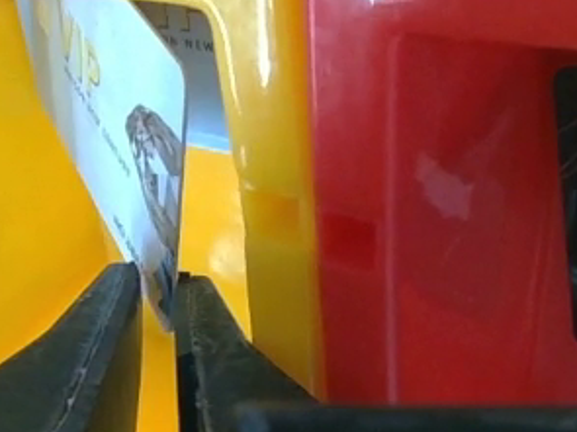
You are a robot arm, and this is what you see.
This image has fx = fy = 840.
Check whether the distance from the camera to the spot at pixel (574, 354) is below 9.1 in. Yes.
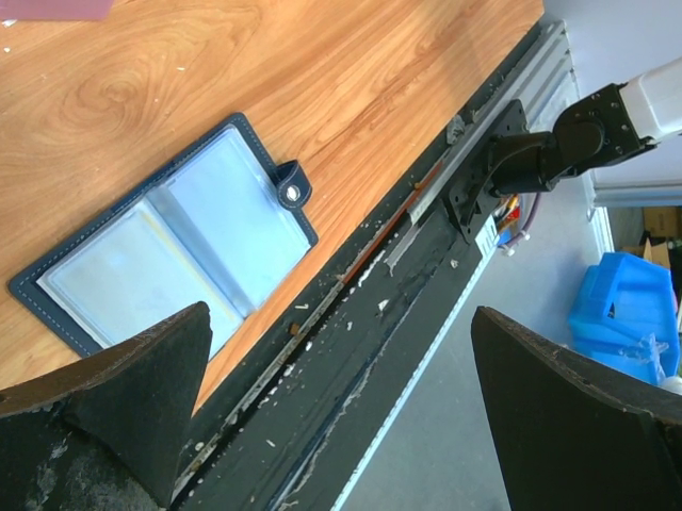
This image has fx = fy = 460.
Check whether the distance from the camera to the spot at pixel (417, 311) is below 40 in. Yes.
